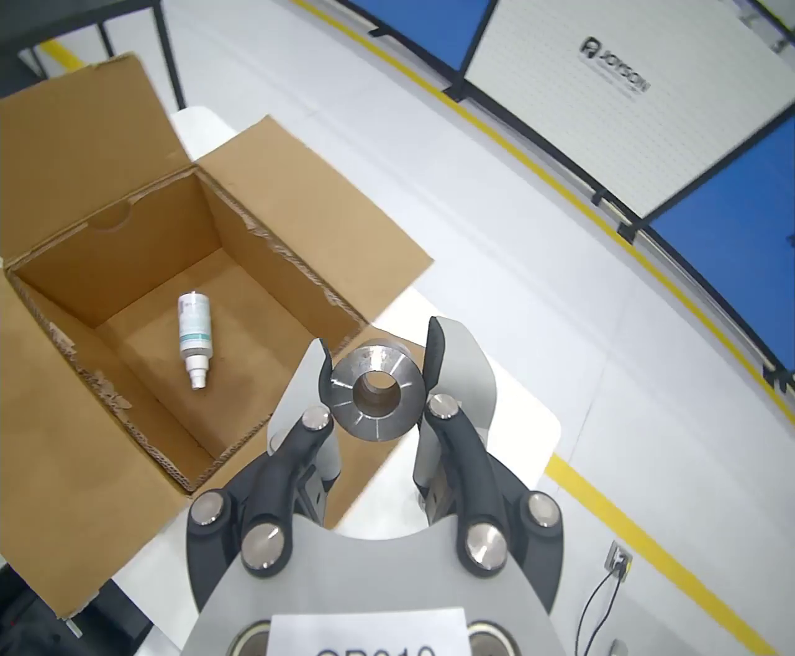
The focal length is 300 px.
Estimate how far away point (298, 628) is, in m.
0.046
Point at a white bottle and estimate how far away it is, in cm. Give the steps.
Position in the image: (191, 306)
Endpoints: (192, 292), (199, 388)
Span in pixels = √((199 - 192)² + (388 - 292)²) = 96 px
Actual span ≈ 13.1 cm
Depth = focal length × actual span / span in pixels = 300 × 13.1 / 96 = 40.9 cm
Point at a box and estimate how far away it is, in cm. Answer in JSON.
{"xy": [112, 224], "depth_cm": 32.6}
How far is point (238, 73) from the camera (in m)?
1.562
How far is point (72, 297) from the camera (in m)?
0.340
